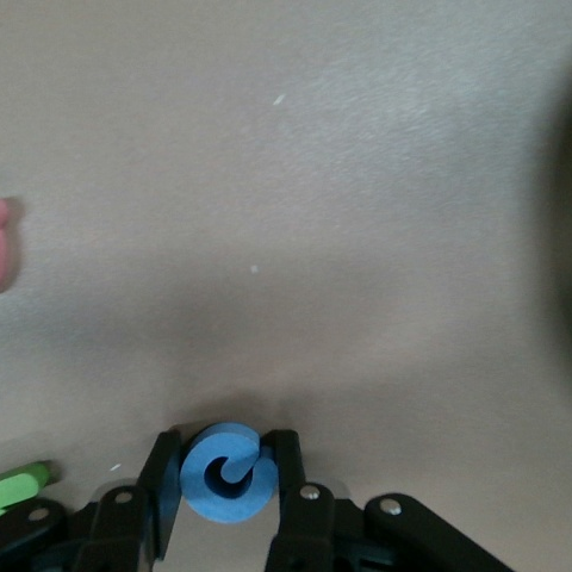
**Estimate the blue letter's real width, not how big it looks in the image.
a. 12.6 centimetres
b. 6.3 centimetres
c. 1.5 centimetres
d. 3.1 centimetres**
d.

